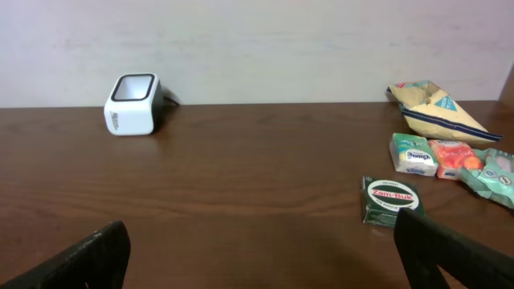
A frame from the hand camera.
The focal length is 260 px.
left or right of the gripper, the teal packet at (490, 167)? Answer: Right
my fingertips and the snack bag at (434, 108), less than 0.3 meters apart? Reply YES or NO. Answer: NO
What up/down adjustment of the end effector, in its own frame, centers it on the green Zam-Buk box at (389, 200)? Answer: Down: 0.115 meters
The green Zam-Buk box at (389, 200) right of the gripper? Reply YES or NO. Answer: YES
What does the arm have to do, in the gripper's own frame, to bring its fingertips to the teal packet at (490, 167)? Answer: Right: 0.314 meters, down: 0.101 meters and forward: 0.231 meters
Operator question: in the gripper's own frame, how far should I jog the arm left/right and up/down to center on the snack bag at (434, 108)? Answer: Right: 0.282 meters and down: 0.048 meters
